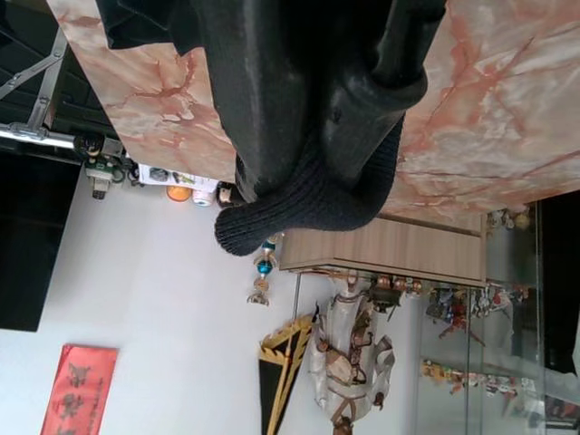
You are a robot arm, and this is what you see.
- the point at (188, 133) vs the point at (347, 407) closest: point at (188, 133)
- point-to-point distance the point at (338, 349)–the point at (347, 407) (meters): 0.24
- the point at (333, 414) distance to camera (meters): 1.46
- distance camera to the point at (264, 261) (meters): 1.55
- the point at (188, 133) / the point at (193, 103) distance (meters): 0.11
- the point at (338, 349) or the point at (193, 103) farther away: point at (338, 349)
- the point at (95, 371) camera depth (meters): 1.33
